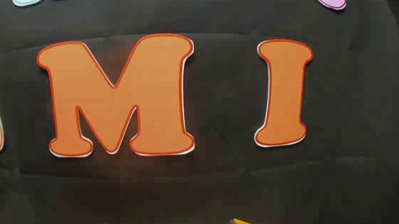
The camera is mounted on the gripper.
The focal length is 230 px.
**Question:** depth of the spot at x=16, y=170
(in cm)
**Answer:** Around 50.2 centimeters.

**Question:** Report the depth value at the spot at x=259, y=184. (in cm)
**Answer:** Approximately 58.3 centimeters.

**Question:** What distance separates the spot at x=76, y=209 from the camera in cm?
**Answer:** Looks like 54.7 centimeters.

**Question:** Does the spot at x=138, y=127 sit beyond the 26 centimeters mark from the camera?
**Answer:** yes

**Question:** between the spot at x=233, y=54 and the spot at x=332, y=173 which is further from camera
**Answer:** The farther one is the spot at x=332, y=173.

